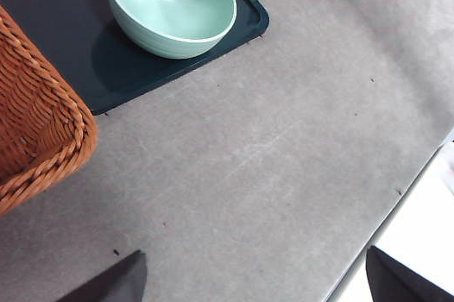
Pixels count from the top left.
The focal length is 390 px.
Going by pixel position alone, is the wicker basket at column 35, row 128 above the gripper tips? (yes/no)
Yes
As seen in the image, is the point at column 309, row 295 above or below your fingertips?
Below
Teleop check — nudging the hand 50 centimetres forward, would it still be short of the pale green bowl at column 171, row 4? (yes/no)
No
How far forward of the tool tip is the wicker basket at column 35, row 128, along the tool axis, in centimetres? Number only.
17.9
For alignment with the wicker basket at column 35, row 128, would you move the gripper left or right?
left
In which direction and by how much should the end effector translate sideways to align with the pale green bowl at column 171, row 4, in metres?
0.094 left
